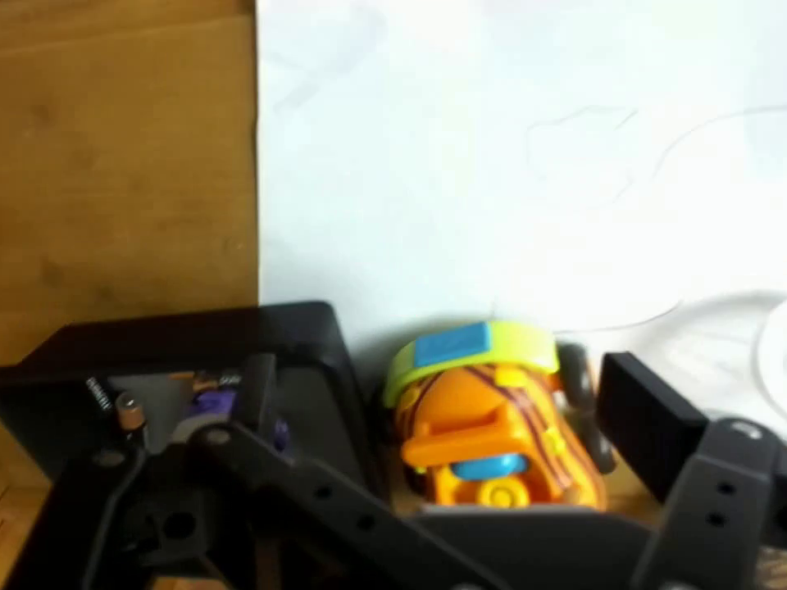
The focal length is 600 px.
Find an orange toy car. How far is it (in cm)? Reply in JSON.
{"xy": [495, 419], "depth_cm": 22.1}
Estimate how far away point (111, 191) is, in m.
0.25
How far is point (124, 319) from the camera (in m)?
0.29
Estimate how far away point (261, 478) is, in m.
0.10
